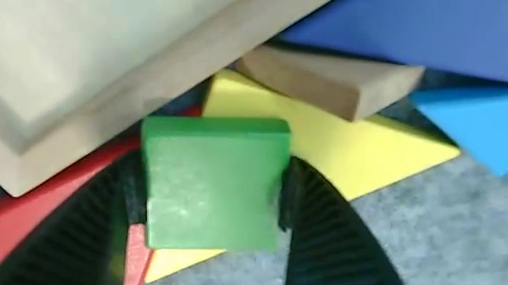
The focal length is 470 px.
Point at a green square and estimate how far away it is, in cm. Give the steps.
Position in the image: (216, 164)
Opposite edges: (145, 183), (280, 183)
Span in pixels = 280 − 145 = 135 px
Real span ≈ 3.2 cm
Depth = focal length × real span / span in pixels = 470 × 3.2 / 135 = 11.1 cm
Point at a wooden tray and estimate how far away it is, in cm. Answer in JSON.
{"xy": [205, 66], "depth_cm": 10.9}
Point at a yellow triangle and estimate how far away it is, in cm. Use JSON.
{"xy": [360, 145], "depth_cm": 11.9}
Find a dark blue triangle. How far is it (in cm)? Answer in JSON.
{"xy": [421, 9], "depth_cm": 10.1}
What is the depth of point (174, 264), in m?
0.132
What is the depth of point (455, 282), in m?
0.145
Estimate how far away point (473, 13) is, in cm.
10.0
